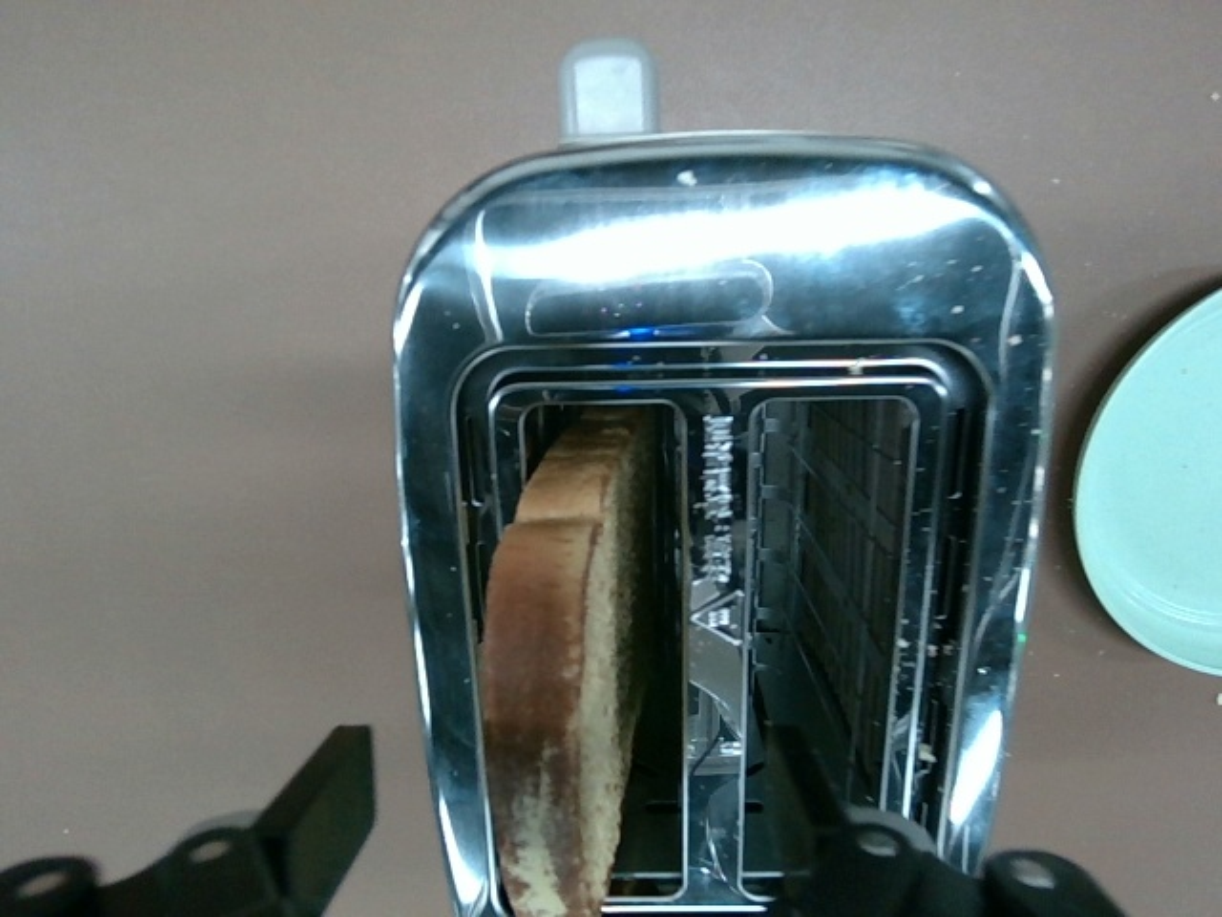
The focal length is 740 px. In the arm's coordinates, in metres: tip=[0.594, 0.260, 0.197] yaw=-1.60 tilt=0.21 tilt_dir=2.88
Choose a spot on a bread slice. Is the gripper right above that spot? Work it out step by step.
Bread slice: pixel (562, 673)
Going straight down, the gripper lands at: (570, 746)
Offset right in the image ~ 0.002 m
Offset up in the image ~ 0.032 m
Image right, in the arm's axes = (cos(yaw), sin(yaw)) = (cos(-1.60), sin(-1.60)) = (-0.029, -1.000)
Image up, in the arm's axes = (-sin(yaw), cos(yaw)) = (1.000, -0.029)
Move = offset right * image right + offset up * image up = 0.002 * (-0.029, -1.000) + 0.032 * (1.000, -0.029) = (0.032, -0.003) m
Goal = tip + move = (0.594, 0.260) + (0.032, -0.003) = (0.626, 0.257) m
Length of the move = sqrt(0.032**2 + (-0.003)**2) = 0.032 m
Lined up (within 0.02 m)? 0.032 >= 0.02, so no
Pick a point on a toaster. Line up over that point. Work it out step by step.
Toaster: pixel (821, 306)
Going straight down, the gripper lands at: (570, 746)
Offset right in the image ~ 0.055 m
Offset up in the image ~ 0.094 m
Image right, in the arm's axes = (cos(yaw), sin(yaw)) = (cos(-1.60), sin(-1.60)) = (-0.029, -1.000)
Image up, in the arm's axes = (-sin(yaw), cos(yaw)) = (1.000, -0.029)
Move = offset right * image right + offset up * image up = 0.055 * (-0.029, -1.000) + 0.094 * (1.000, -0.029) = (0.092, -0.058) m
Goal = tip + move = (0.594, 0.260) + (0.092, -0.058) = (0.686, 0.202) m
Length of the move = sqrt(0.092**2 + (-0.058)**2) = 0.109 m
Lined up to begin with (within 0.02 m)? 0.109 >= 0.02, so no
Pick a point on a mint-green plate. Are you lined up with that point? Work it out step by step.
Mint-green plate: pixel (1148, 501)
Going straight down, the gripper lands at: (570, 746)
Offset right in the image ~ 0.253 m
Offset up in the image ~ -0.015 m (as if seen from straight overhead; perspective puts the point's pixel above the landing spot)
Image right, in the arm's axes = (cos(yaw), sin(yaw)) = (cos(-1.60), sin(-1.60)) = (-0.029, -1.000)
Image up, in the arm's axes = (-sin(yaw), cos(yaw)) = (1.000, -0.029)
Move = offset right * image right + offset up * image up = 0.253 * (-0.029, -1.000) + (-0.015) * (1.000, -0.029) = (-0.022, -0.253) m
Goal = tip + move = (0.594, 0.260) + (-0.022, -0.253) = (0.572, 0.007) m
Length of the move = sqrt((-0.022)**2 + (-0.253)**2) = 0.254 m
Lined up (within 0.02 m)? 0.254 >= 0.02, so no
